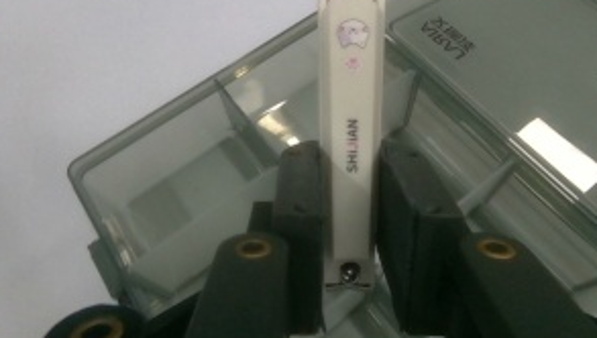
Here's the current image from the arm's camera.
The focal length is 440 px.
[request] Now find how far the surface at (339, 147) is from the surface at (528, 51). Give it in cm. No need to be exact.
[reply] About 17 cm
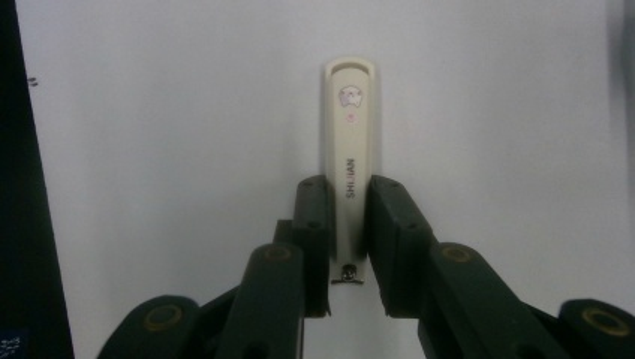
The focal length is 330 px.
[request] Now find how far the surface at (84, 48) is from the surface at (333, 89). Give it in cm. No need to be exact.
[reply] About 8 cm
